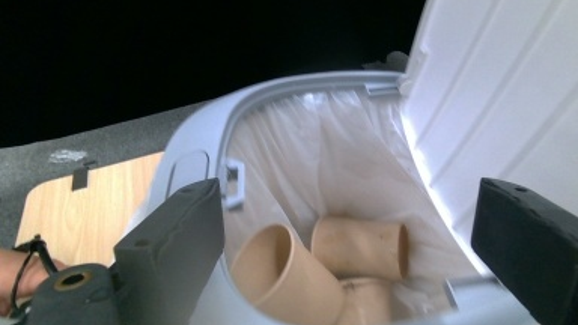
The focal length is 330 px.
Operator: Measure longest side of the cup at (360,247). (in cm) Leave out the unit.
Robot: 9.1
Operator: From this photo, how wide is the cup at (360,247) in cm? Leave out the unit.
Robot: 5.3
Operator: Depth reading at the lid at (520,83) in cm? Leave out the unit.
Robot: 14.3
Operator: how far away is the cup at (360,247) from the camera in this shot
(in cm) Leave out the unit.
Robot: 30.8
